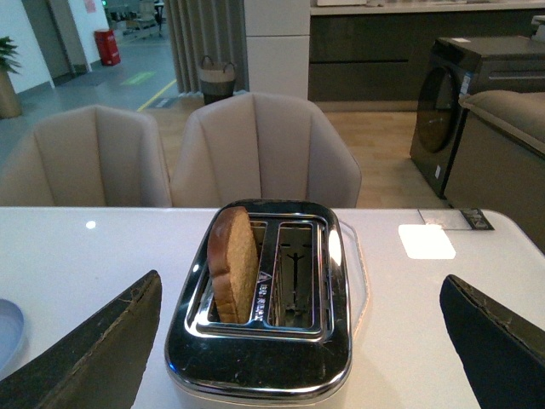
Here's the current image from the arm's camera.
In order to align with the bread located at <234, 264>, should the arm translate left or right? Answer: It's left for the bread located at <234, 264>.
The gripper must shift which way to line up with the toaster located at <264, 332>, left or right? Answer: It's left for the toaster located at <264, 332>.
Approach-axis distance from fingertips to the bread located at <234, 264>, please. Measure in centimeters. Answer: Roughly 15.8 cm.
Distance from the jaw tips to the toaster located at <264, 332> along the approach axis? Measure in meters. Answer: About 0.105 m, forward only.
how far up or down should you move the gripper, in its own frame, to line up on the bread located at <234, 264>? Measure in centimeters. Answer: The TCP, moving up or down in the gripper frame to center on the bread located at <234, 264>, needs to go 12.2 cm down.
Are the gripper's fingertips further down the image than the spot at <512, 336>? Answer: No.
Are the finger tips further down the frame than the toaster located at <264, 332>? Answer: No.
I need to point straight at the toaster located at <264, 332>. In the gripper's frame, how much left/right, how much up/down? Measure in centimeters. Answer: Move 1.5 cm to the left and 14.8 cm down.
